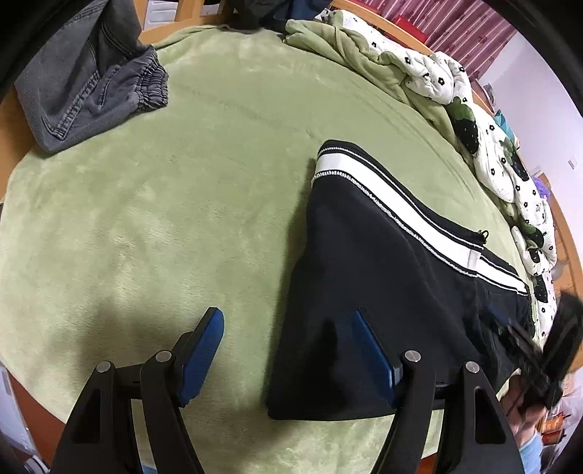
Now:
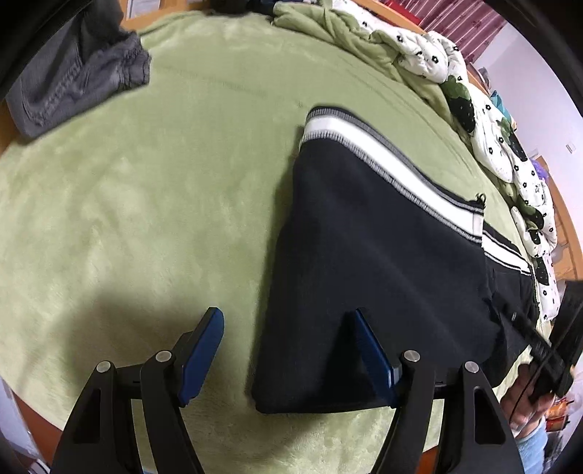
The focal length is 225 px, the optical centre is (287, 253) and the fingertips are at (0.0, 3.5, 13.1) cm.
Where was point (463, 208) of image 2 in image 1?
[461, 243]
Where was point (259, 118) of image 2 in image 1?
[274, 149]
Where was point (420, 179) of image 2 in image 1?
[420, 216]
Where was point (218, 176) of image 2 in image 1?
[237, 208]
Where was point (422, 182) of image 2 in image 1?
[422, 219]
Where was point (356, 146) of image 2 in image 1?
[363, 183]
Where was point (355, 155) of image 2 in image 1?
[362, 193]
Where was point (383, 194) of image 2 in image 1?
[386, 231]
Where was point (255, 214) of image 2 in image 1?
[272, 247]
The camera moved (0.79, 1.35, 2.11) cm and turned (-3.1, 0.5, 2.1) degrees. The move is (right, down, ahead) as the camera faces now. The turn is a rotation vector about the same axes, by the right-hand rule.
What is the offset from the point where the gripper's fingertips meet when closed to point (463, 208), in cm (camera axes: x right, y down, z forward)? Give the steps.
Same point in image 1: (461, 243)
Lens distortion: too large to triangulate
Depth ≈ 21.7 cm
Right of the camera ≈ 22.3 cm
Down from the camera ≈ -5.7 cm
Offset = (right, down, depth) - fingertips = (22.3, -5.7, 21.7) - (0.0, 3.5, 13.1) = (22.3, -9.2, 8.6) cm
Between the fingers? no
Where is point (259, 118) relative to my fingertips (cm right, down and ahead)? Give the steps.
Same point in image 1: (274, 149)
Lens distortion: too large to triangulate
Depth ≈ 19.6 cm
Right of the camera ≈ -2.8 cm
Down from the camera ≈ -13.6 cm
Offset = (right, down, depth) - fingertips = (-2.8, -13.6, 19.6) - (0.0, 3.5, 13.1) = (-2.8, -17.1, 6.5) cm
Between the fingers? no
